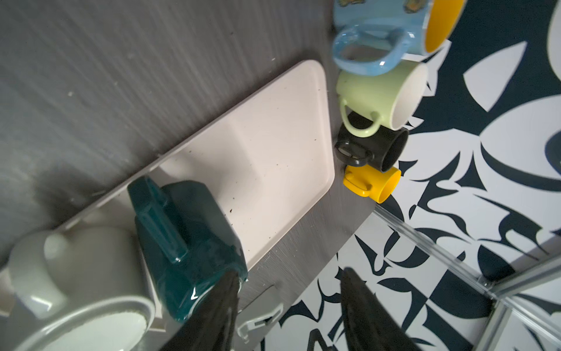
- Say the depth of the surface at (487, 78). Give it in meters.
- 0.355m
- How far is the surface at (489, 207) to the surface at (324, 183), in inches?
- 17.5in
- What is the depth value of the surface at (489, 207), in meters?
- 0.500m
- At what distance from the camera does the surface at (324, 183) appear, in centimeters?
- 43.2cm
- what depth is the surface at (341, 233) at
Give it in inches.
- 26.9in
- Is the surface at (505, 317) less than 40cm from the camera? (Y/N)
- N
